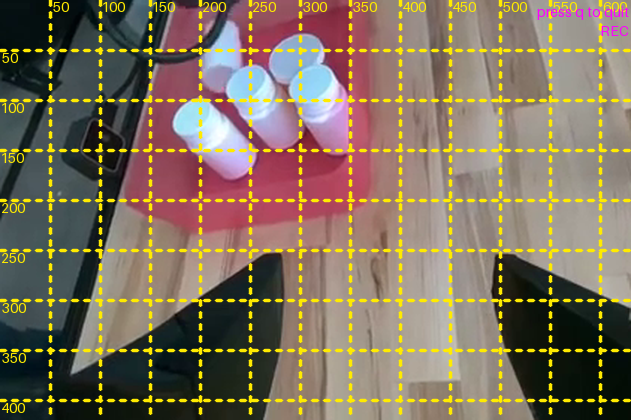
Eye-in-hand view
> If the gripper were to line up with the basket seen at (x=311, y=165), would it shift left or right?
Left, no doubt.
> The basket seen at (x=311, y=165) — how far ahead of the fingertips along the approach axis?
0.30m or so.
